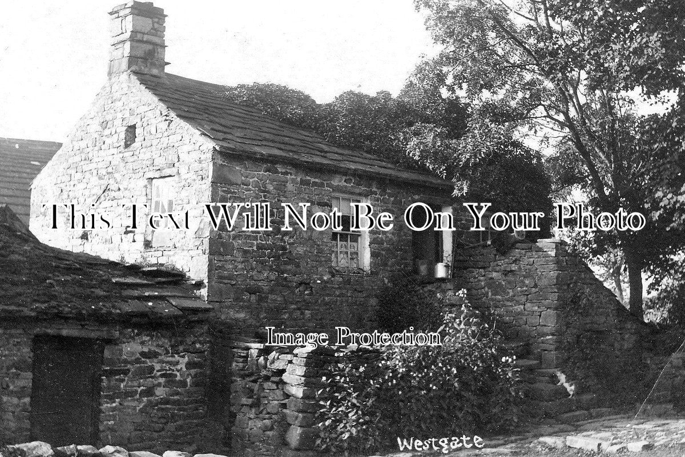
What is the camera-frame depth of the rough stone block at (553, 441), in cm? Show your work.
Edges: (538, 440), (565, 442)
Actual span parallel to the image plane ≈ 38.1 cm
Apparent span = sqrt((565 - 538)^2 + (442 - 440)^2) = 27 px
Focal length ≈ 740 px
Distance = focal length * actual span / apparent span = 740 * 38.1 / 27 = 1044.2 cm
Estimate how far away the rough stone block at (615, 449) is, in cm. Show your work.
Edges: (605, 450), (625, 447)
Actual span parallel to the image plane ≈ 26.2 cm
Apparent span = sqrt((625 - 605)^2 + (450 - 447)^2) = 20 px
Distance = focal length * actual span / apparent span = 740 * 26.2 / 20 = 969.4 cm
